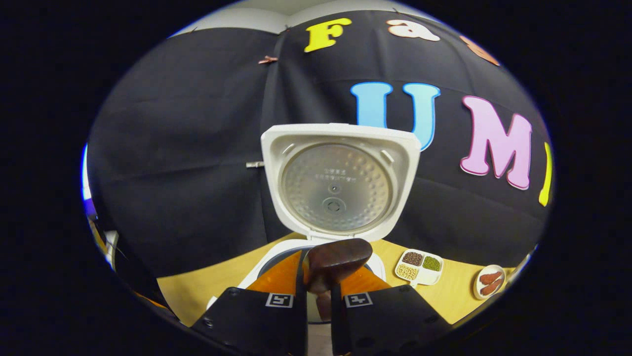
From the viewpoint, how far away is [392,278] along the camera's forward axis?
331 millimetres

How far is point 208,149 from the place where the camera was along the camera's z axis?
0.700m

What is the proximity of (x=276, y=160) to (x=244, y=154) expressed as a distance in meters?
0.622

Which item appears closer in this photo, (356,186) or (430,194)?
(356,186)

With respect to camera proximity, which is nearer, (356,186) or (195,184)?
(356,186)

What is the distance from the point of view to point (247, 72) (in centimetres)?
55.1

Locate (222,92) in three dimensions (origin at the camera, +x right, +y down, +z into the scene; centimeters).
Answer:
(-51.2, -55.2, 61.3)

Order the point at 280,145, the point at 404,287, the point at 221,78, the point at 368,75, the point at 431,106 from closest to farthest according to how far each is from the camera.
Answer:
the point at 404,287 → the point at 280,145 → the point at 431,106 → the point at 368,75 → the point at 221,78

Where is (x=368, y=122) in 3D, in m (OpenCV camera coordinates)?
(0.182, -0.237, 0.502)

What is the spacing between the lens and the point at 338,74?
1.532 feet

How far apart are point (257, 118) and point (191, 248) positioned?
38.42 inches

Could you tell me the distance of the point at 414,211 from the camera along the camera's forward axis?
497 millimetres

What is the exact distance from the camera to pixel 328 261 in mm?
71

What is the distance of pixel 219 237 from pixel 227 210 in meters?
0.220

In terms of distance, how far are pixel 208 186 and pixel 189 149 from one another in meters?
0.268

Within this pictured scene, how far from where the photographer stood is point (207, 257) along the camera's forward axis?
768 millimetres

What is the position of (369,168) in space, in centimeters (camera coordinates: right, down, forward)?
(8.2, -2.3, 23.5)

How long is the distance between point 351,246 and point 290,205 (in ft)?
0.784

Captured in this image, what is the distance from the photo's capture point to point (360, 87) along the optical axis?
45.6cm

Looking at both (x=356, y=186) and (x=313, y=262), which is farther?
(x=356, y=186)

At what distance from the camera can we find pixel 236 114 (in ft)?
2.219

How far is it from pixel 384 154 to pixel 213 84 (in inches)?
36.49

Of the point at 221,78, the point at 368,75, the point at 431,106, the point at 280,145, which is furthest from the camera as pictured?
the point at 221,78
